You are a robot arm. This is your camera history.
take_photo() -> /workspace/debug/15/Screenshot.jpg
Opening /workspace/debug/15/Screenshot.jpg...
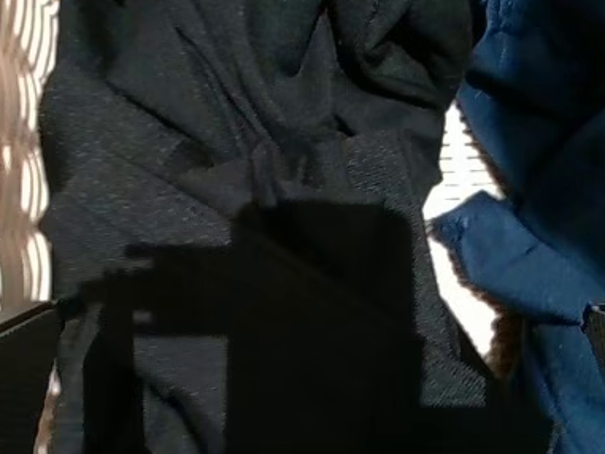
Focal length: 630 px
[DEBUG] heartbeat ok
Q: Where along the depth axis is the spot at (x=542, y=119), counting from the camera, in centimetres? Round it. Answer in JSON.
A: {"value_cm": 22}
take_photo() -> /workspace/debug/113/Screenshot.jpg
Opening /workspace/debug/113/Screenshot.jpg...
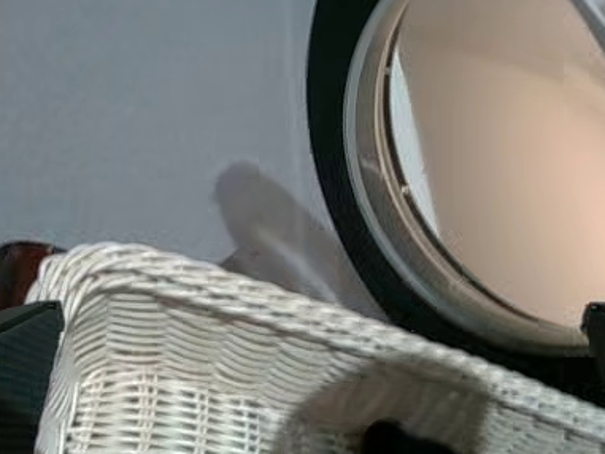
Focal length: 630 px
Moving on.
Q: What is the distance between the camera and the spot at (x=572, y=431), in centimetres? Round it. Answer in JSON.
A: {"value_cm": 29}
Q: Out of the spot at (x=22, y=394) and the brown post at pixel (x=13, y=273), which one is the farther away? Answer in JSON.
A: {"value": "brown post at pixel (x=13, y=273)"}
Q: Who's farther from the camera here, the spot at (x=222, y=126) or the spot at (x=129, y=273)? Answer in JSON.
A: {"value": "spot at (x=222, y=126)"}
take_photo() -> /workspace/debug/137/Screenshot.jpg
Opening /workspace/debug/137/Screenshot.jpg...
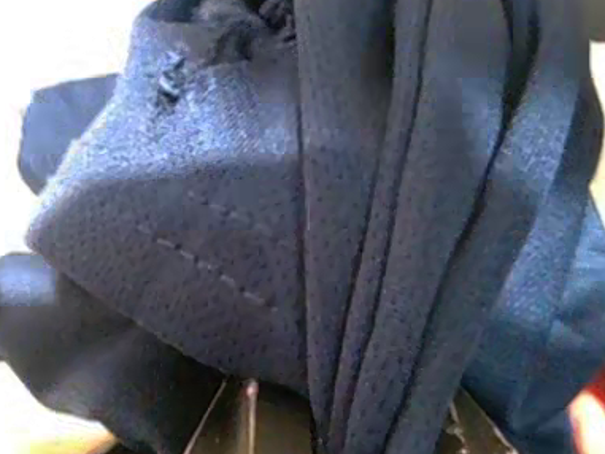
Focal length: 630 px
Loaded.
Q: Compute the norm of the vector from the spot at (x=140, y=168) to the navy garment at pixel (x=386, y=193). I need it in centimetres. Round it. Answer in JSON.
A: {"value_cm": 4}
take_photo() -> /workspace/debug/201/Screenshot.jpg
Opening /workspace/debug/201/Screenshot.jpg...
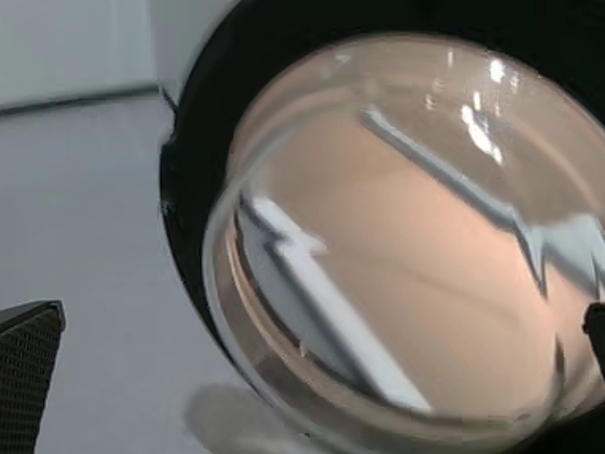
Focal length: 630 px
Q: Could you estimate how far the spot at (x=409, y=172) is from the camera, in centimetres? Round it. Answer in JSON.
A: {"value_cm": 36}
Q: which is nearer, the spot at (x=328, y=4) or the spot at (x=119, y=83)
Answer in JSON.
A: {"value": "spot at (x=328, y=4)"}
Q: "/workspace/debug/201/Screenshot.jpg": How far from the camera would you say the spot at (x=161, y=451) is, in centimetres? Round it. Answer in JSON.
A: {"value_cm": 74}
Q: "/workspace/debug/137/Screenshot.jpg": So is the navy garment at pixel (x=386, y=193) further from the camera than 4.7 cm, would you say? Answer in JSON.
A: {"value": true}
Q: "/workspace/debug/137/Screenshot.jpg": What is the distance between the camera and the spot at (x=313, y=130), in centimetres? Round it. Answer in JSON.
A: {"value_cm": 9}
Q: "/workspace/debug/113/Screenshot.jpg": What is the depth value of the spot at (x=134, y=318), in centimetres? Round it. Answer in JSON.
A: {"value_cm": 22}
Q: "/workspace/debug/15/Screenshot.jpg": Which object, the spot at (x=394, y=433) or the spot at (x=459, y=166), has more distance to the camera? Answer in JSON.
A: {"value": "spot at (x=459, y=166)"}
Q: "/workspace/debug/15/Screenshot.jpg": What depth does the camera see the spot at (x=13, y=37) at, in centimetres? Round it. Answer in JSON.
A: {"value_cm": 16}
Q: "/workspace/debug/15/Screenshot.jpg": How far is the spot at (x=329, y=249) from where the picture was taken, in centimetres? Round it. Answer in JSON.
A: {"value_cm": 16}
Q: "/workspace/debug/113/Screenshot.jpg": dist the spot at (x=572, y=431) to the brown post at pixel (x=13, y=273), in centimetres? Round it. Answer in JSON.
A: {"value_cm": 25}
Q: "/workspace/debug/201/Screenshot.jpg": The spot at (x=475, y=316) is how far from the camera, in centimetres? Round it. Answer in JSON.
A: {"value_cm": 36}
